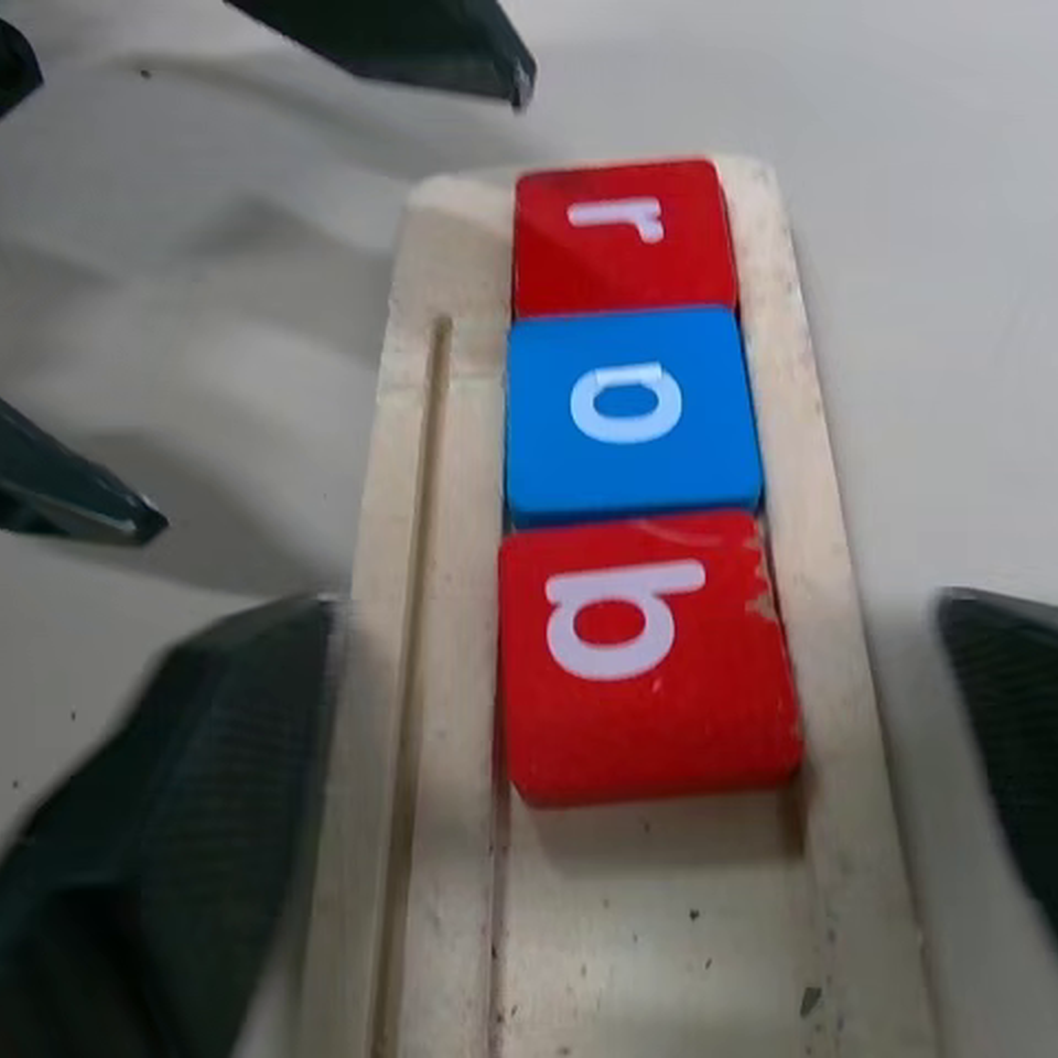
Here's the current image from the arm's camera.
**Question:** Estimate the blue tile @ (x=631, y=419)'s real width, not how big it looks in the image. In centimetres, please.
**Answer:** approx. 3.1 cm

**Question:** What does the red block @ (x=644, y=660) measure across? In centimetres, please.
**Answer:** approx. 3.1 cm

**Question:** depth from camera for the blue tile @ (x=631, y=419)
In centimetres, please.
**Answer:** approx. 11.2 cm

